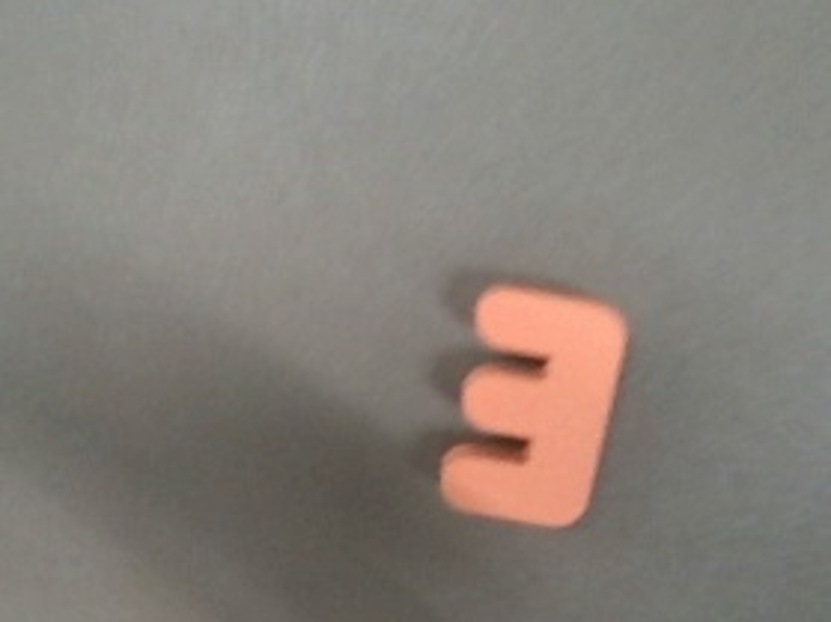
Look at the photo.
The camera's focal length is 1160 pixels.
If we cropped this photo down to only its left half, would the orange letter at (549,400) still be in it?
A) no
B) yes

A)

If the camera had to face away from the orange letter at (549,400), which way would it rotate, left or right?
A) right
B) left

B)

